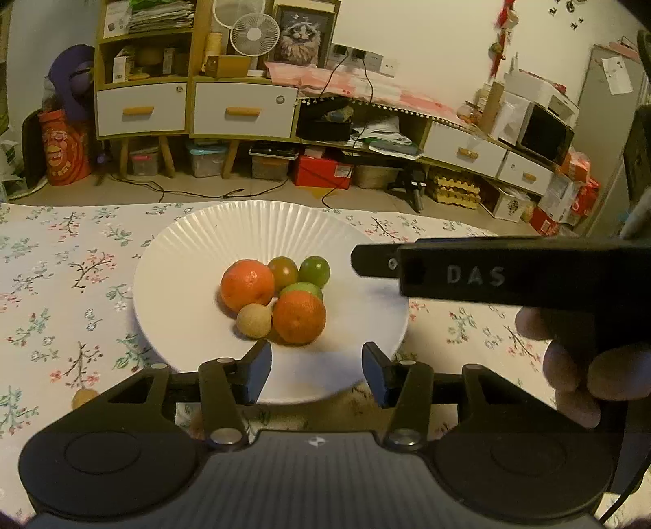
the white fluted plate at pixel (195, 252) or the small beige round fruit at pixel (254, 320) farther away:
the white fluted plate
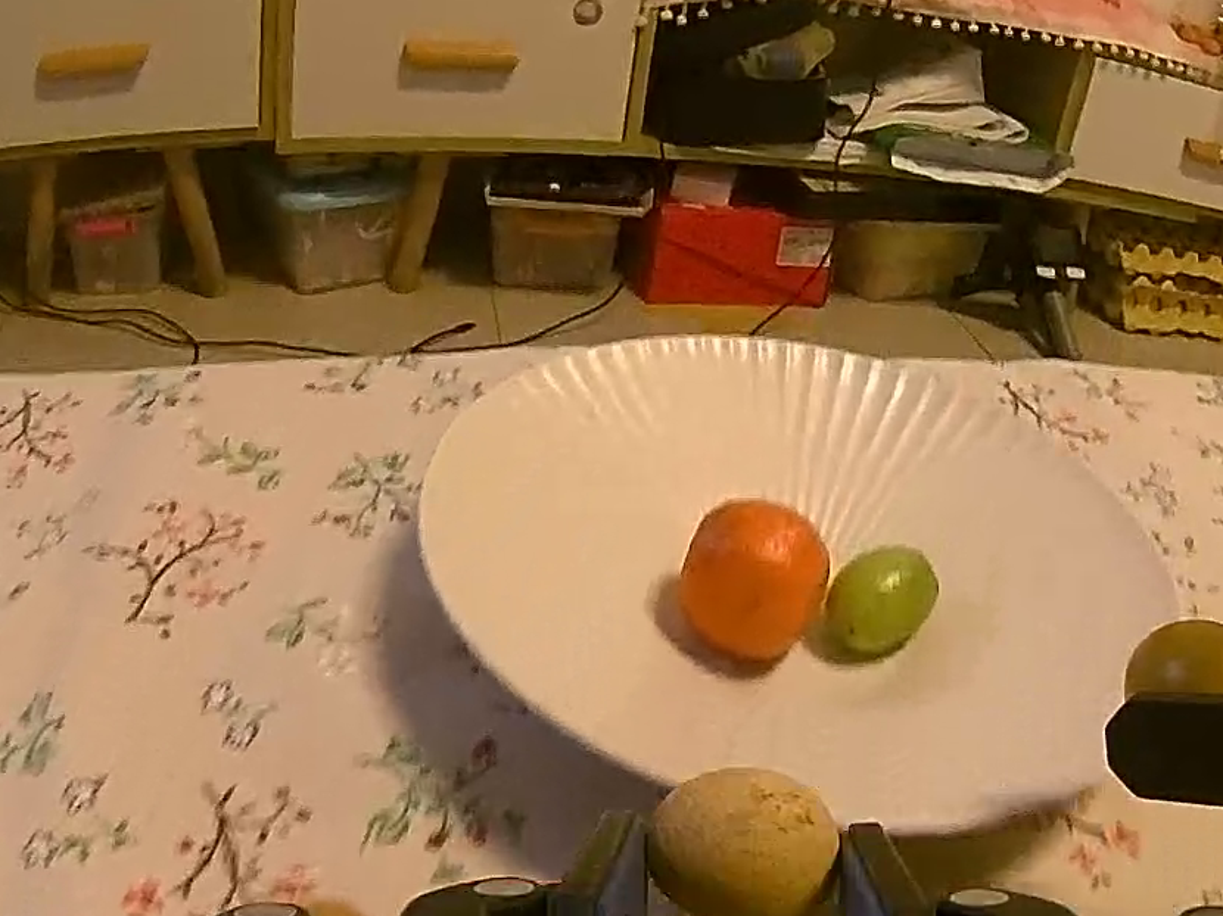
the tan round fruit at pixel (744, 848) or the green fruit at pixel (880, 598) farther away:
the green fruit
